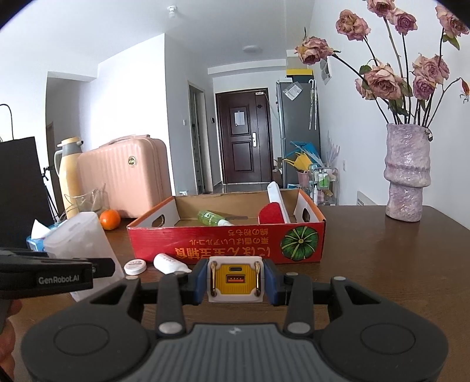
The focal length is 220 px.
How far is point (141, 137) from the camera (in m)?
0.59
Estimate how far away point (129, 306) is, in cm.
6.5
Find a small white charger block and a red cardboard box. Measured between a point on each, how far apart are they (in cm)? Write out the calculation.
Small white charger block: pixel (235, 279), depth ≈ 12.3 cm
Red cardboard box: pixel (170, 228), depth ≈ 33.6 cm
Offset across the image ≈ 10.4 cm
Depth offset = 33.6 − 12.3 = 21.3 cm
Total distance = √(offset across the image² + depth offset²) = √(10.4² + 21.3²) = 23.7 cm
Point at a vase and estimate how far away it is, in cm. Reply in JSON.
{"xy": [407, 159], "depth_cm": 38.5}
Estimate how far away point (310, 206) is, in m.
0.41
